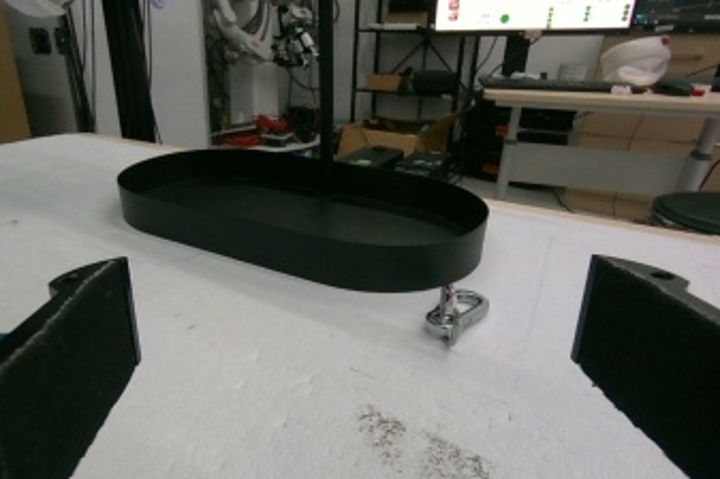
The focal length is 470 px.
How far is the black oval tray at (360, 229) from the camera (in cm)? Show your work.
Actual size ≈ 25.3 cm
Edges: (121, 190), (481, 247)
Size in the image = √((481 − 121)² + (247 − 190)²) = 364 px
Depth = focal length × actual size / size in the image = 470 × 25.3 / 364 = 32.7 cm
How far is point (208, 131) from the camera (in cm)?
260.2
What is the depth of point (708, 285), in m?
0.274
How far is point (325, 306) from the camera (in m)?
0.250
